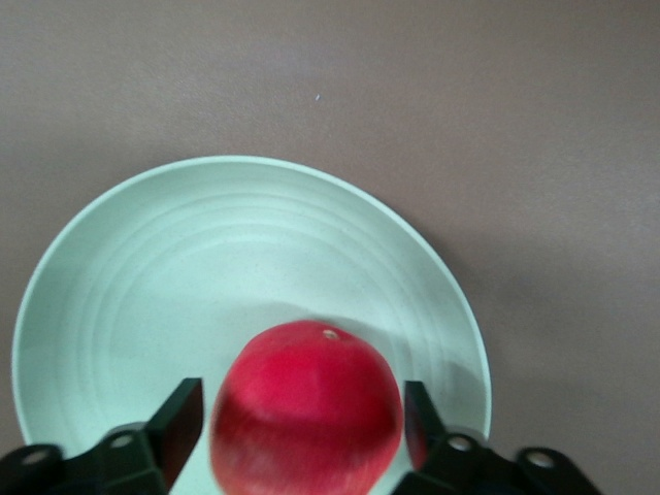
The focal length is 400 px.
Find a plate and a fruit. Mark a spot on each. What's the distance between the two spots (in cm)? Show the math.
Plate: at (207, 252), depth ≈ 20.2 cm
Fruit: at (307, 418), depth ≈ 12.8 cm
Difference in the image plane ≈ 7.6 cm
Depth difference = 20.2 - 12.8 = 7.4 cm
Distance = √(difference in the image plane² + depth difference²) = √(7.6² + 7.4²) = 10.6 cm
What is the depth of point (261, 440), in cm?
12.6
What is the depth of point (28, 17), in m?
0.197
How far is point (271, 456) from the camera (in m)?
0.124
